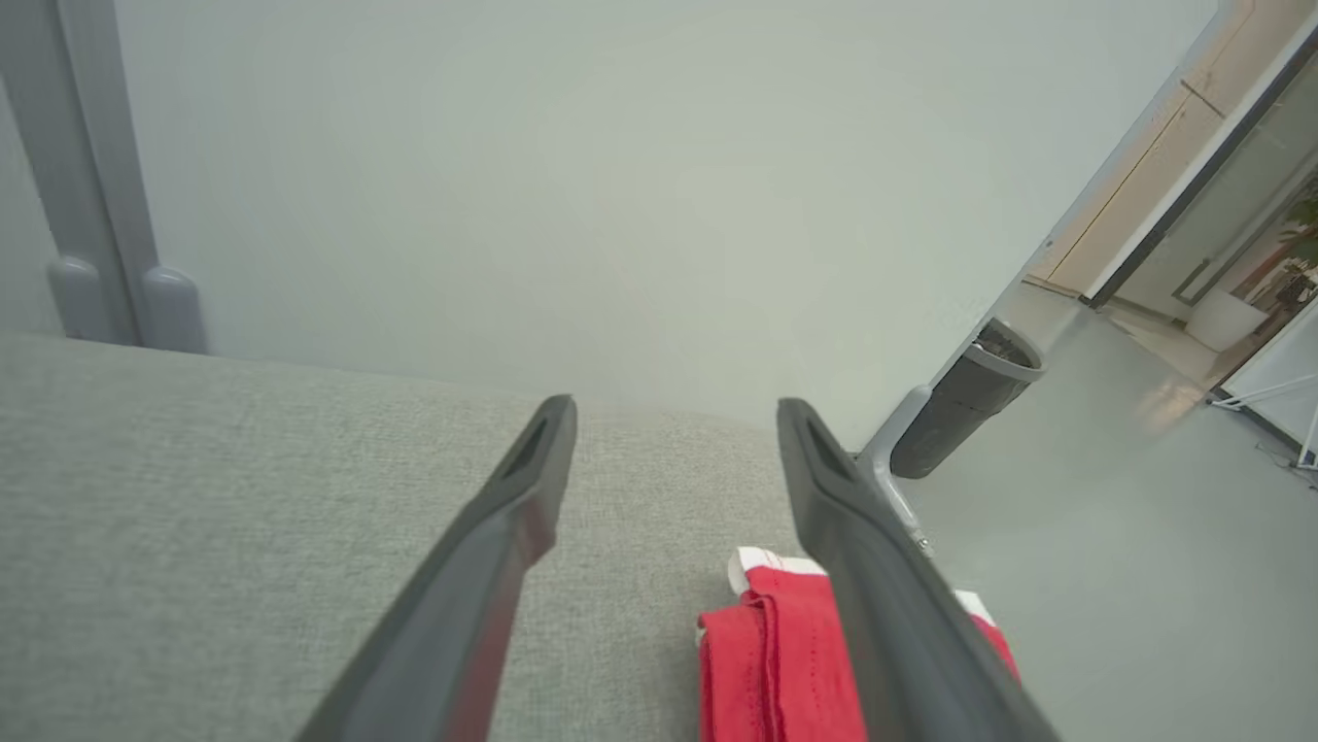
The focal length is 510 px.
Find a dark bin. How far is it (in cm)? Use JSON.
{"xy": [964, 412], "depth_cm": 91.2}
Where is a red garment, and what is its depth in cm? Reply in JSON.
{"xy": [767, 660], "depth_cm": 16.2}
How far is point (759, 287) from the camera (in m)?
0.59
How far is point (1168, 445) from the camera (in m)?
1.79
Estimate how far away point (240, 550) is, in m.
0.17
